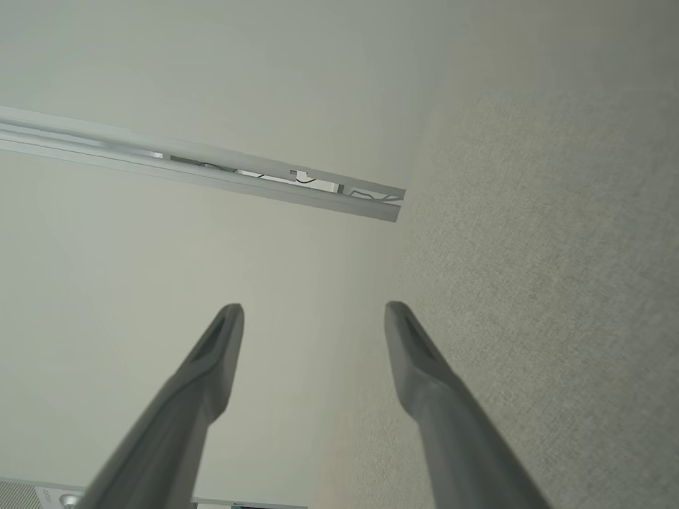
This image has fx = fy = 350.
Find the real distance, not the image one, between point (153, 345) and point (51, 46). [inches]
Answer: ~24.1 inches
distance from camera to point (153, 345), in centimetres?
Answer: ~76.9 centimetres
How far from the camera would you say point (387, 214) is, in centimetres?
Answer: ~74.6 centimetres
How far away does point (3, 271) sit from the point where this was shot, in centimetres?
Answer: ~68.9 centimetres
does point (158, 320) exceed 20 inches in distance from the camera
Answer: Yes
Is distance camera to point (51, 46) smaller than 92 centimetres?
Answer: Yes
